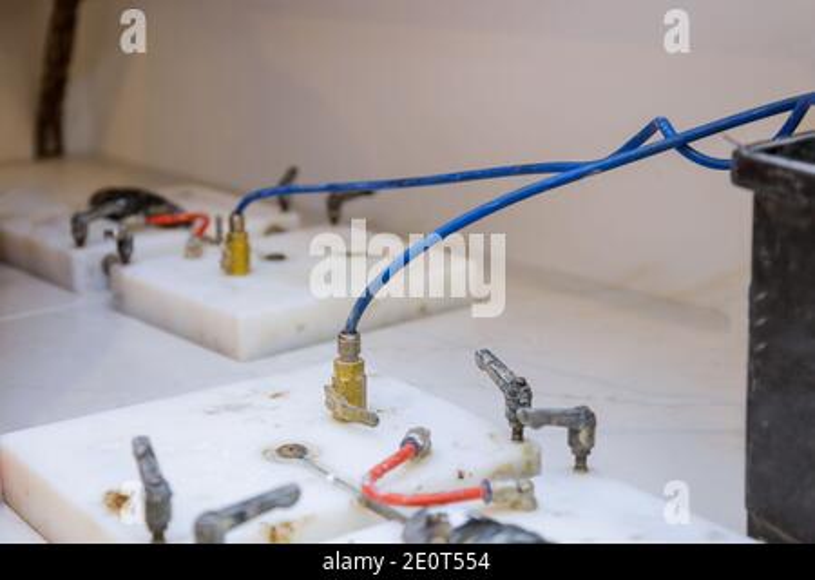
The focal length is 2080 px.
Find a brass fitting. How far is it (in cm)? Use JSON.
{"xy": [350, 383], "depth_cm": 151.6}
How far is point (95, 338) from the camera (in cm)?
188.4
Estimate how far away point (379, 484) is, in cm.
139.1
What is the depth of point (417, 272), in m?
1.937
